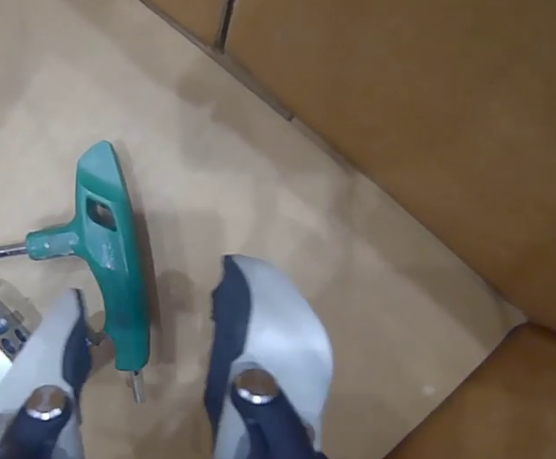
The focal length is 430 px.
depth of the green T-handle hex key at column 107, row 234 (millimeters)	129
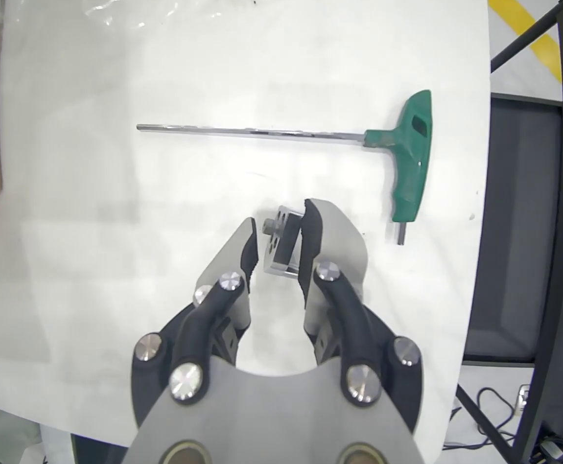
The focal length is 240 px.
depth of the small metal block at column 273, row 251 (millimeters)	138
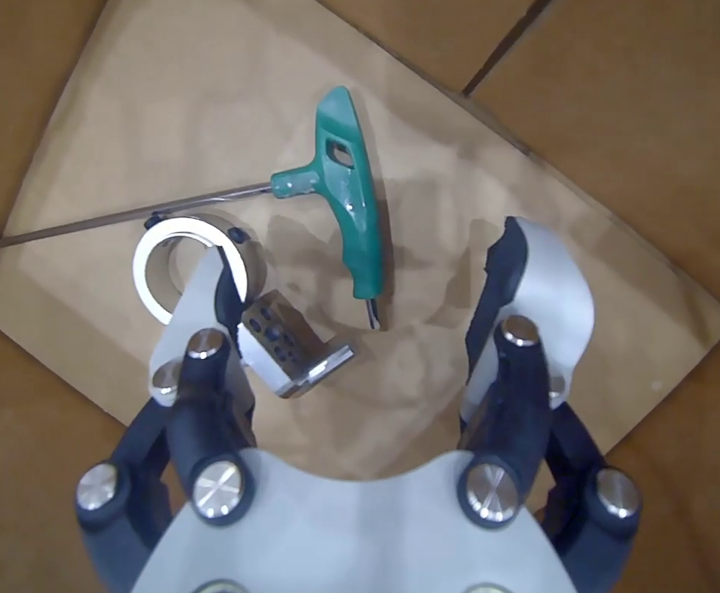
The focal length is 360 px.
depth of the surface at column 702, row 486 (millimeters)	125
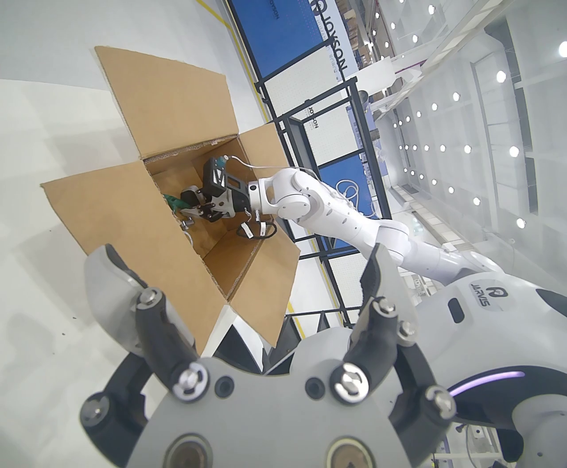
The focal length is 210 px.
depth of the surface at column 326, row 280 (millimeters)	3582
